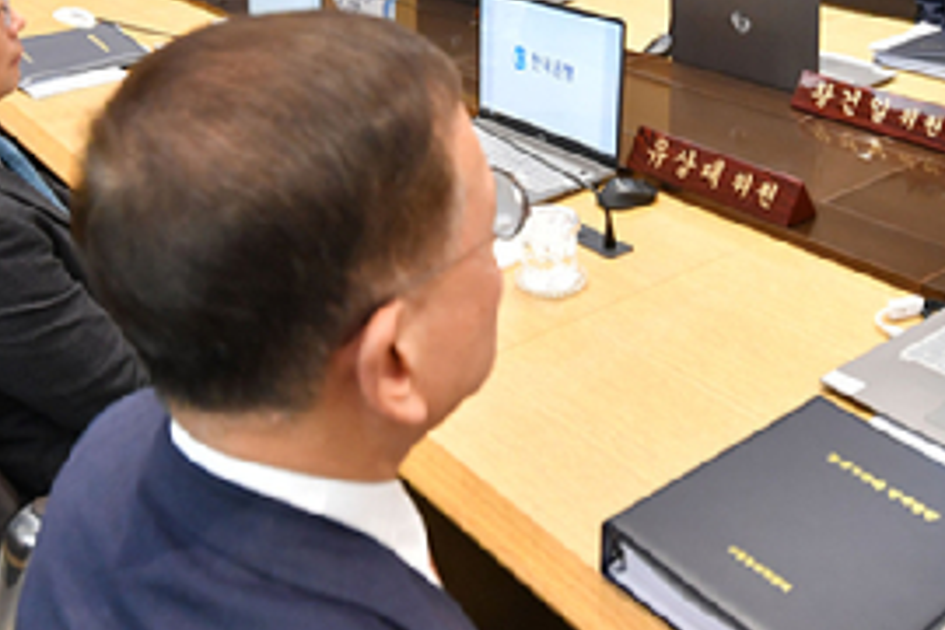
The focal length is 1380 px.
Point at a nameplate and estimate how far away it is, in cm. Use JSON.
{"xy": [719, 176], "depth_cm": 192.2}
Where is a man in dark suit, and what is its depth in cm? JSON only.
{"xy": [292, 484], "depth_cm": 87.6}
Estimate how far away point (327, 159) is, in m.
0.830
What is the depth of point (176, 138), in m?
0.824
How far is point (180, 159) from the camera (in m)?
0.820
